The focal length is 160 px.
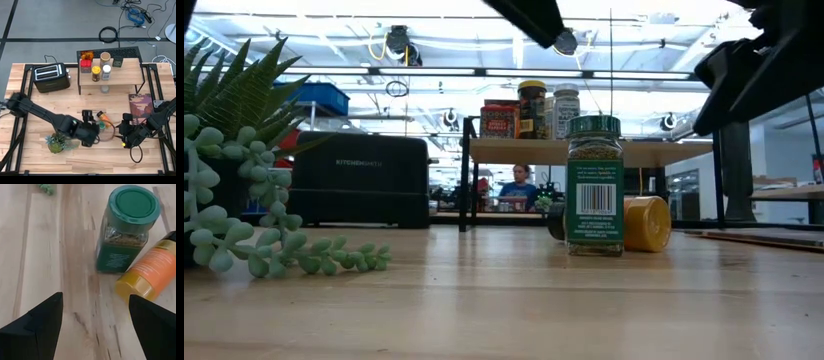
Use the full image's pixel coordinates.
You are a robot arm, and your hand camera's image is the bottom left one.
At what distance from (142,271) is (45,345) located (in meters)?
0.142

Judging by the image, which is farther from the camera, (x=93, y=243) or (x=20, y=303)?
(x=93, y=243)

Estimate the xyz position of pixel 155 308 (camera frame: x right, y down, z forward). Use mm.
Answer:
(35, 19, 84)

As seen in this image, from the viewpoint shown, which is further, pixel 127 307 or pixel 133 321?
pixel 127 307

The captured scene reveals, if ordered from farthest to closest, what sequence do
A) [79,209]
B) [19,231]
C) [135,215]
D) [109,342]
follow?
[79,209]
[19,231]
[109,342]
[135,215]

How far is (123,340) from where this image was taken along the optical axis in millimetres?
190

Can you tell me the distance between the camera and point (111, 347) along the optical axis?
18.6 cm

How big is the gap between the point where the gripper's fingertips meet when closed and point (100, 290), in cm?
10.4

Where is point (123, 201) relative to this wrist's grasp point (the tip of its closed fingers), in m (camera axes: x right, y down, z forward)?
(0.024, -0.078, 0.025)

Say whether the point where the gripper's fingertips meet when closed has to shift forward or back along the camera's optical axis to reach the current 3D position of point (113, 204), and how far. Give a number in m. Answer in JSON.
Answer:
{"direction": "forward", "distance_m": 0.023}

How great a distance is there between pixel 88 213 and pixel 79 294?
140mm

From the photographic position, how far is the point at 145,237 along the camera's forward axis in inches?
5.75

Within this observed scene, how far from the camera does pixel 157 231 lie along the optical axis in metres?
0.260

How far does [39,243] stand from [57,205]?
81 mm

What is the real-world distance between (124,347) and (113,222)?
0.142m

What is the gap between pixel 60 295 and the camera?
0.100 metres

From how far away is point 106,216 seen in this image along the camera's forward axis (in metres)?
0.146

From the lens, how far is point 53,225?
0.249m

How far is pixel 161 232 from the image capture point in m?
0.260

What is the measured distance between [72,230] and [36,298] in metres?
0.116

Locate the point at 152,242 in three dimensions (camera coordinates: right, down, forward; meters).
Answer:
(0.100, -0.046, 0.251)

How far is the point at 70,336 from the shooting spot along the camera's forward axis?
187 mm

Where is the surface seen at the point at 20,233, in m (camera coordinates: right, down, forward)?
(-0.104, -0.059, 0.239)

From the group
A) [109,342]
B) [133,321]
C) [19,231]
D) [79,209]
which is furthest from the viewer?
[79,209]

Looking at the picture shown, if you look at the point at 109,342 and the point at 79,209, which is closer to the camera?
the point at 109,342

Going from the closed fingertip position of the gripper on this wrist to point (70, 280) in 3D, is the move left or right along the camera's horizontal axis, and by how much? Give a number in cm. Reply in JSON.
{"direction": "left", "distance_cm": 3.1}

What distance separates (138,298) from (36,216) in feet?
0.725
